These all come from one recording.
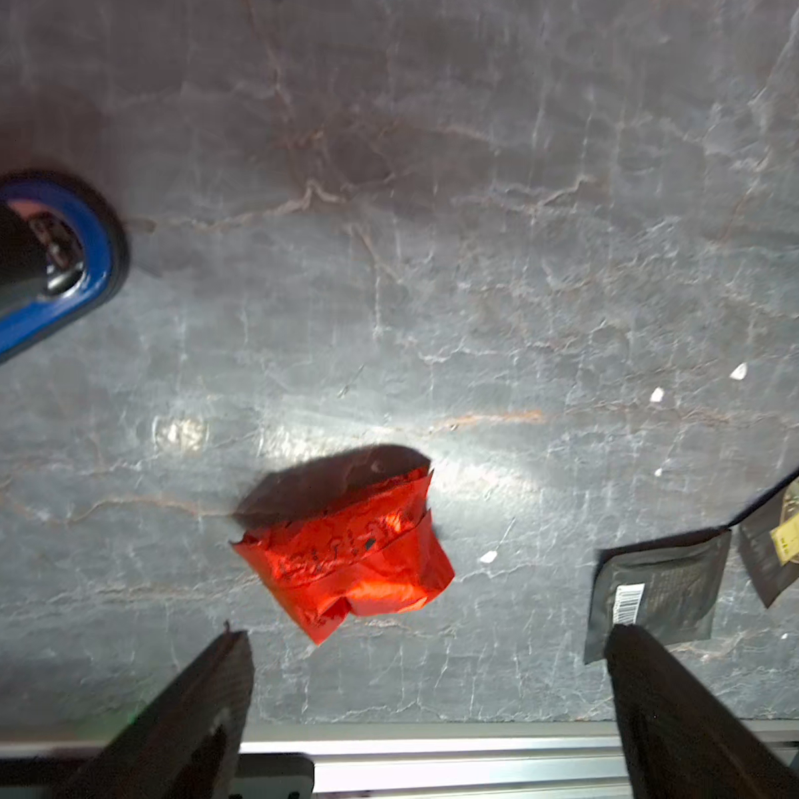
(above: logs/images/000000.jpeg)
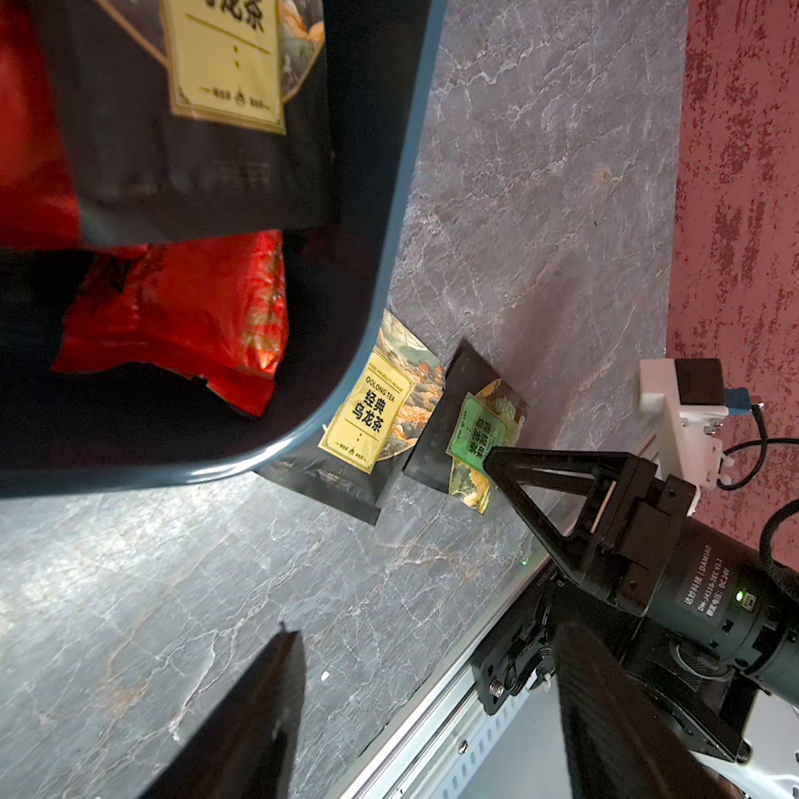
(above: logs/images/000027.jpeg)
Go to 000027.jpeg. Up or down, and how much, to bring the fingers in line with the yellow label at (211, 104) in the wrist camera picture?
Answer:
Up 9.7 centimeters.
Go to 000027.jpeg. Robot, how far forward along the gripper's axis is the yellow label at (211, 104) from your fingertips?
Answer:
4.6 centimeters.
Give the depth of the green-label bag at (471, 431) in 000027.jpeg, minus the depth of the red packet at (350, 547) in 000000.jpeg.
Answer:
10.1 centimeters.
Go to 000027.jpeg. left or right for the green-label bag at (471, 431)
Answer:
Right.
